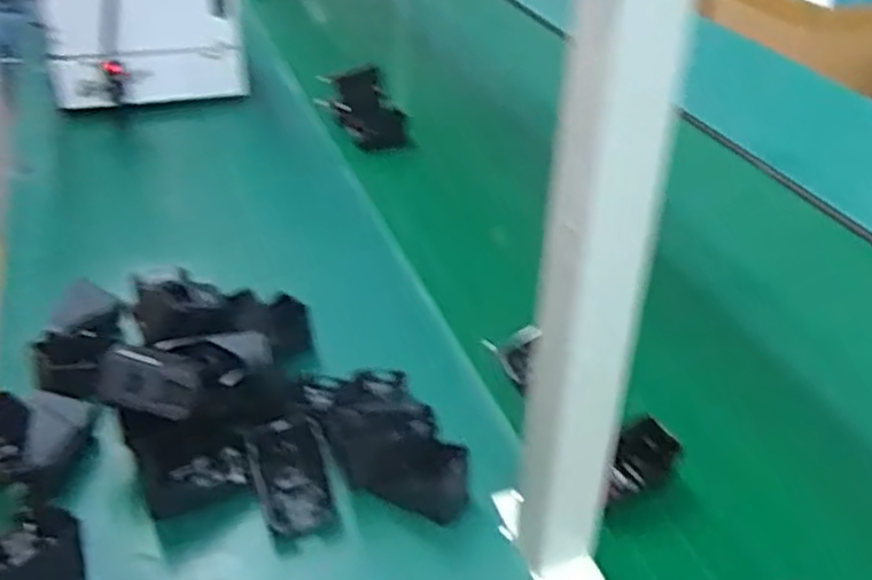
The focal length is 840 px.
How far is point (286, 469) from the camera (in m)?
0.54
